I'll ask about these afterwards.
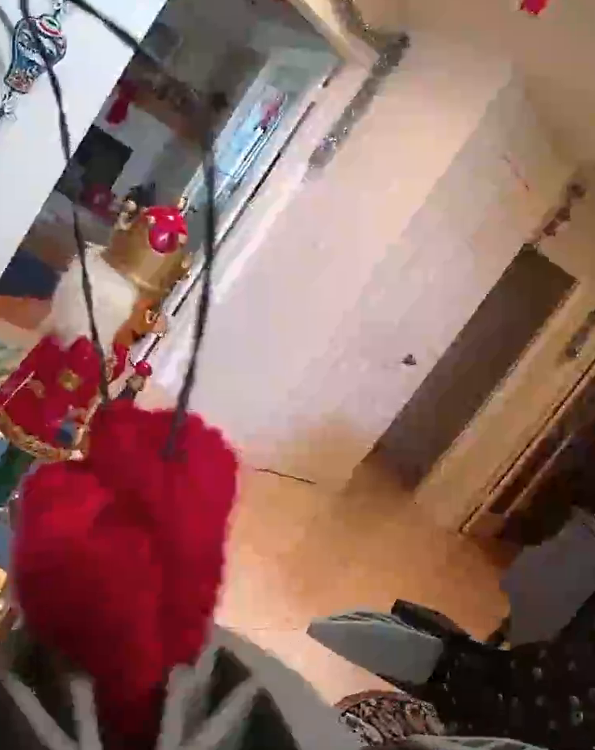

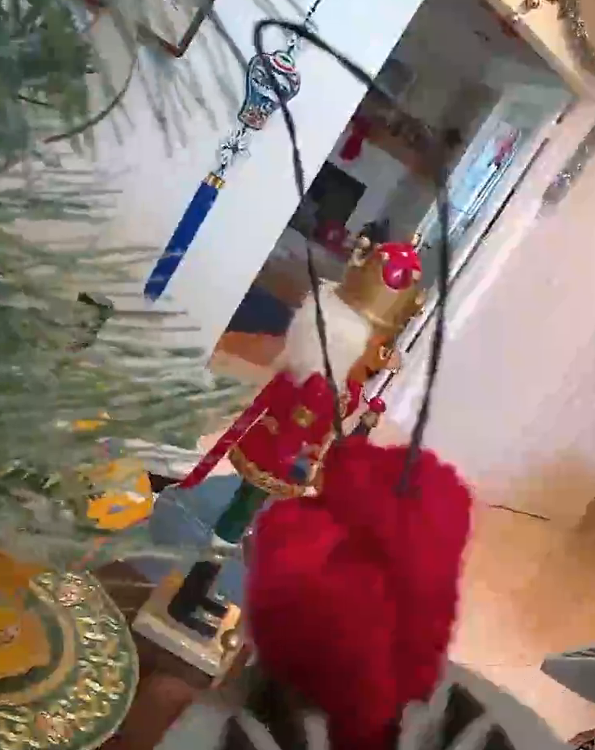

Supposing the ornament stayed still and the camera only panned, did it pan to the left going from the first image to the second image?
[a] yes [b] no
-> [a] yes
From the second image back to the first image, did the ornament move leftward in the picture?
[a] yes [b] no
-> [a] yes
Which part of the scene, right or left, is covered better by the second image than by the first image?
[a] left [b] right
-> [a] left
